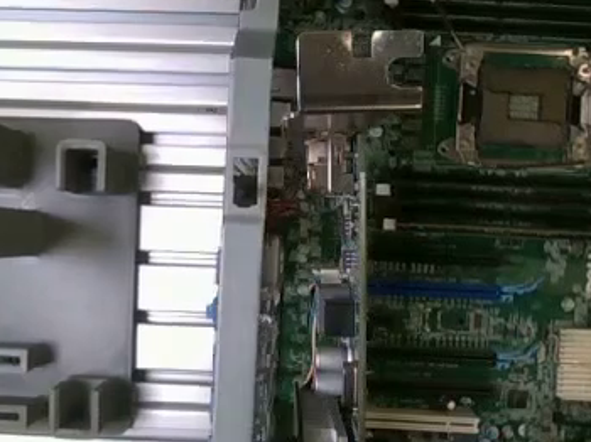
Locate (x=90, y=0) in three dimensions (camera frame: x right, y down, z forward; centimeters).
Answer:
(-13.6, -14.6, 44.3)

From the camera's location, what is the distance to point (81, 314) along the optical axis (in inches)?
16.79

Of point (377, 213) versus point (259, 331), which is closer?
point (259, 331)

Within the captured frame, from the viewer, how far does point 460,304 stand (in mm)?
412

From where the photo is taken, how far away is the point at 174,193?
438 mm

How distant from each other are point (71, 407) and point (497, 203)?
289 mm

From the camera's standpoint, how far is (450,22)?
417mm

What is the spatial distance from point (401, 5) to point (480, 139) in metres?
0.095

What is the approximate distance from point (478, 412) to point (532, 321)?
0.066m

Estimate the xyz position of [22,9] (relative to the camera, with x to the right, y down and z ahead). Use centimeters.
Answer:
(-18.2, -14.1, 44.4)

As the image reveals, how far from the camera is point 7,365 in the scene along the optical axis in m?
0.404

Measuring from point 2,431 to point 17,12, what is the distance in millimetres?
279

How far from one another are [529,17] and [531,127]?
68 mm

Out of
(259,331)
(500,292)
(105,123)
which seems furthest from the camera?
(105,123)

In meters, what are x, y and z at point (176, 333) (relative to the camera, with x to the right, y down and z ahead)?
(-0.078, 0.074, 0.432)

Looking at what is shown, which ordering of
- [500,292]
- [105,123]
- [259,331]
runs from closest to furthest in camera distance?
1. [259,331]
2. [500,292]
3. [105,123]

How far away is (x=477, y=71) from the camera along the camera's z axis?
41.4 cm

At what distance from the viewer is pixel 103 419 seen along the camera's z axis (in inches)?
15.71

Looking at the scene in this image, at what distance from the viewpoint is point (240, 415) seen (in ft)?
0.860

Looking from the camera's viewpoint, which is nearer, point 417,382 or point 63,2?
point 417,382

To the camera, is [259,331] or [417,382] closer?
[259,331]

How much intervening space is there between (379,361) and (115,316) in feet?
0.563

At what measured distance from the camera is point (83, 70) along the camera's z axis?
0.442 metres
